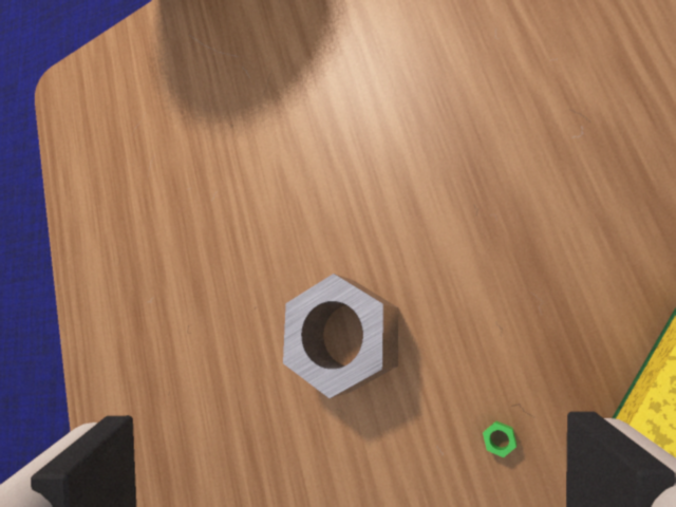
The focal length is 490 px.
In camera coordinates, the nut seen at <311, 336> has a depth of 7.4 inches.
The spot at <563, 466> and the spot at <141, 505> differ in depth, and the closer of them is the spot at <563, 466>.
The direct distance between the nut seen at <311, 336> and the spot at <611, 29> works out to 6.2 inches.
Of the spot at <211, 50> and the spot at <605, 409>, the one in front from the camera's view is the spot at <605, 409>.
